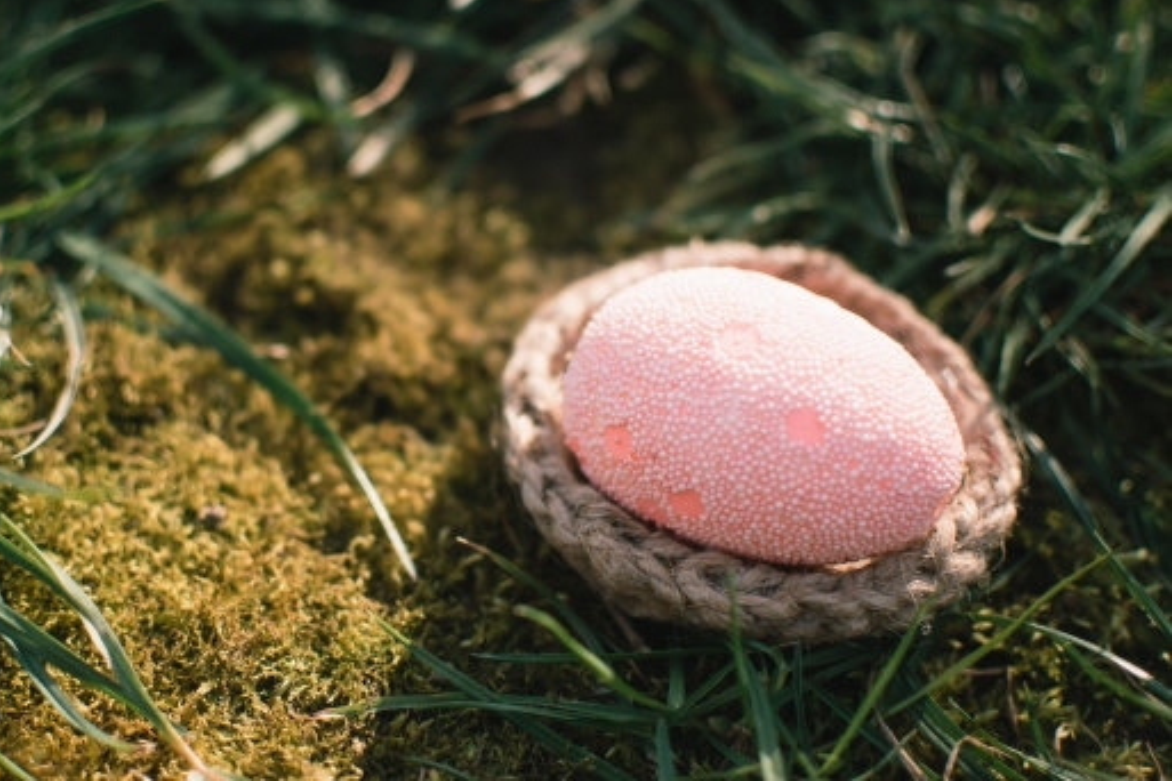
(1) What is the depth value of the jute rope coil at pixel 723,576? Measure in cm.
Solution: approximately 18.7 centimeters
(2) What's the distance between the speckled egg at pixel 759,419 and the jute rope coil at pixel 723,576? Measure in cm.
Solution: approximately 2.4 centimeters
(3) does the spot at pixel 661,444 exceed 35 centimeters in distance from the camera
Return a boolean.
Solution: false
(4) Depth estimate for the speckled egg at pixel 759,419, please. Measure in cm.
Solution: approximately 18.3 centimeters
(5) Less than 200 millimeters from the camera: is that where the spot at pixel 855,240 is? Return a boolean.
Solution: false
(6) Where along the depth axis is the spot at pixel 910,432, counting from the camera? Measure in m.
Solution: approximately 0.183 meters
